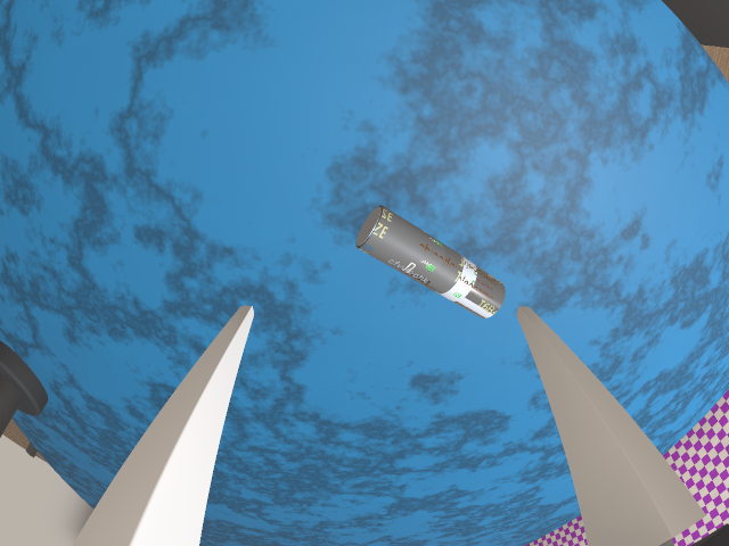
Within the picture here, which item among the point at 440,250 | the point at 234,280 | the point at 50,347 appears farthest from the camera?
the point at 50,347

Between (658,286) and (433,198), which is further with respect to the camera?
(658,286)

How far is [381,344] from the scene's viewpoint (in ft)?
0.543

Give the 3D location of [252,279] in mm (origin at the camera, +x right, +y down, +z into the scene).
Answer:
(-50, 3, 144)

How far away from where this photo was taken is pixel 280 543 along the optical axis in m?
0.395

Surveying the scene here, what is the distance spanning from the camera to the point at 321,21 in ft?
0.300

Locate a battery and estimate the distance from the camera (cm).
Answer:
[429,262], 12.1 cm

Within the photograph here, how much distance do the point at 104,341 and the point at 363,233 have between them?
17.8cm

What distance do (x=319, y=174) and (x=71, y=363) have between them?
23.4 centimetres

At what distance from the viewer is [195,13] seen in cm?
8.5

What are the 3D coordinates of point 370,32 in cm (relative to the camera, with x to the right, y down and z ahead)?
(0.2, -8.2, 9.4)

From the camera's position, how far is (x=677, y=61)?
8.8 cm

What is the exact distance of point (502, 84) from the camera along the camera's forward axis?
103mm

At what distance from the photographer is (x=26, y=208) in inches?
4.56

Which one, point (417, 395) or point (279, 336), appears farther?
point (417, 395)

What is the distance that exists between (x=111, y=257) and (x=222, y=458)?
7.50 inches

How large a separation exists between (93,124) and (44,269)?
0.102 metres

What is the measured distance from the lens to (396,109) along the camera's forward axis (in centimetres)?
10.9
